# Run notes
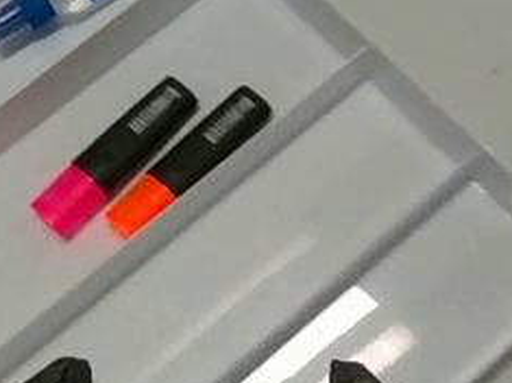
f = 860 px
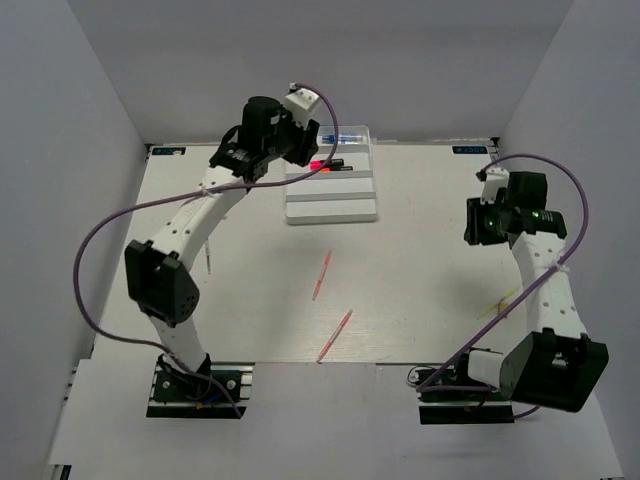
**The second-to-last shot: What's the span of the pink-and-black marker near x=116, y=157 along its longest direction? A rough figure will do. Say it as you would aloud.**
Eleven centimetres

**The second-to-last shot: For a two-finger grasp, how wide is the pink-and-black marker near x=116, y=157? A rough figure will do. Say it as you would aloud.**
Three centimetres

